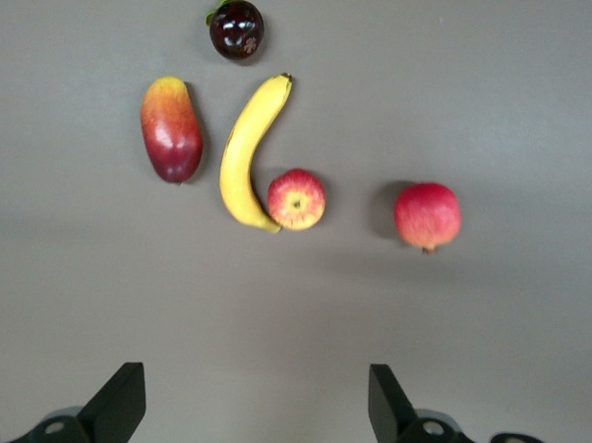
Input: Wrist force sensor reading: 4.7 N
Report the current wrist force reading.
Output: 4.7 N
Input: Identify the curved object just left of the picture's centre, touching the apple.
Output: It is a banana.
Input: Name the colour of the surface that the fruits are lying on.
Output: The surface is grey.
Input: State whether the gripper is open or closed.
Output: The gripper is open.
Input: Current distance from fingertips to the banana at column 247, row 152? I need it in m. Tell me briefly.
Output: My estimate: 0.33 meters.
